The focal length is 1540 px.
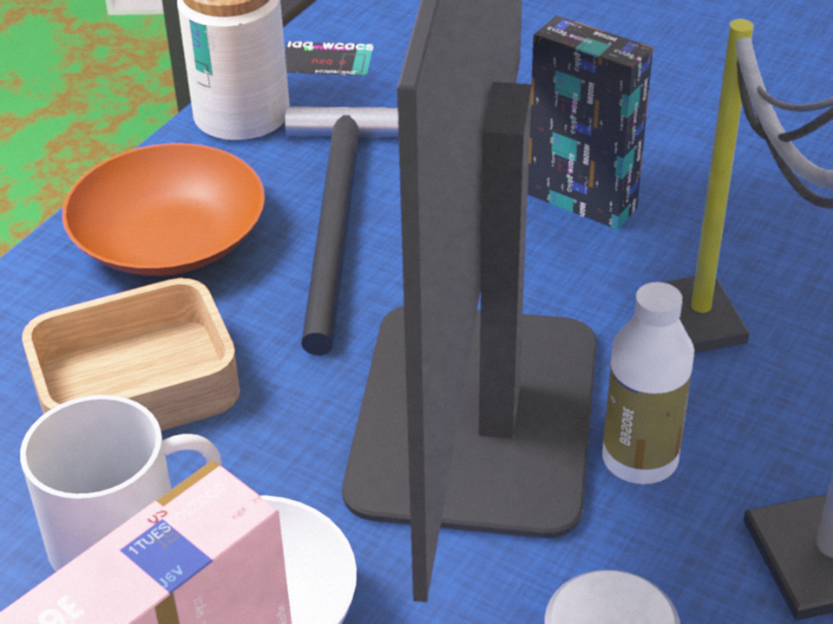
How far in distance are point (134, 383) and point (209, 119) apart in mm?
320

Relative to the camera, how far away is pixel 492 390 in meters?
1.08

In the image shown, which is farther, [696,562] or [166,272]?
[166,272]

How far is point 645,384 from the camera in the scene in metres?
1.03

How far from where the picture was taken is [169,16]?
2.52 meters

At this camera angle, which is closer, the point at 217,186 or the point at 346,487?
the point at 346,487

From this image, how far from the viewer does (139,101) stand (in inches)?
115.32

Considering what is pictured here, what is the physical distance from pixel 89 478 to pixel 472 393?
0.937ft

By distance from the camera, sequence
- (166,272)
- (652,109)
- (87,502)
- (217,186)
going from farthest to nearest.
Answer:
(652,109) > (217,186) > (166,272) > (87,502)

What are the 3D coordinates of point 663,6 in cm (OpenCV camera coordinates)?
(25.2, -31.2, 156.9)

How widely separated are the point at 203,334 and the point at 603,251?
339 mm

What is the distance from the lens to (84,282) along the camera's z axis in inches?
49.87

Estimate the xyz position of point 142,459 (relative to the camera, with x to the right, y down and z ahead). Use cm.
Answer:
(-19.0, 10.3, 106.7)

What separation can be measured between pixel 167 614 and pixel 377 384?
1.622 ft

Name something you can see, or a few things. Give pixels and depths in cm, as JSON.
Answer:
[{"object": "card", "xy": [327, 58], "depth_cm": 150.7}, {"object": "monitor", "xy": [443, 280], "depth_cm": 79.3}]

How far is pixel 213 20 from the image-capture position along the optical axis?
52.02 inches

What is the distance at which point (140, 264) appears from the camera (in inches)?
50.20

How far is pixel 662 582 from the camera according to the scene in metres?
1.03
